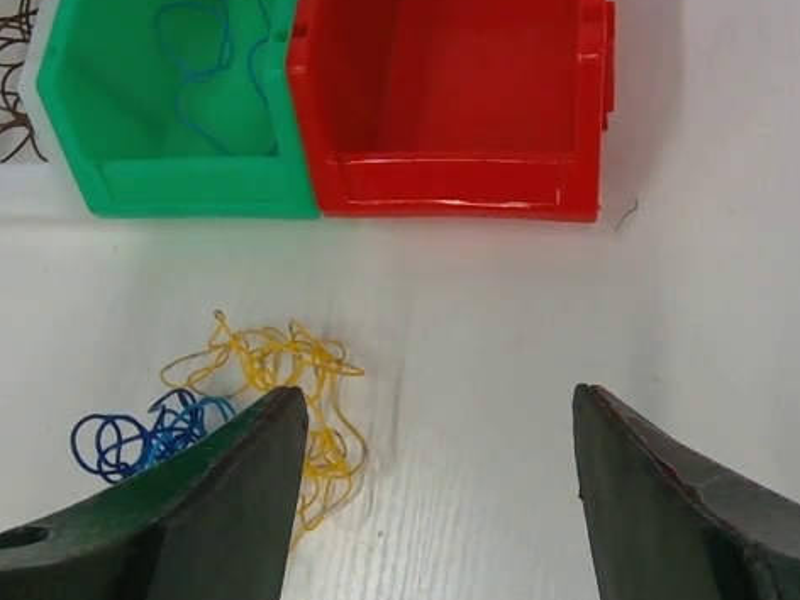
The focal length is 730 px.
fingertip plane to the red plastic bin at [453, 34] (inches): 10.0
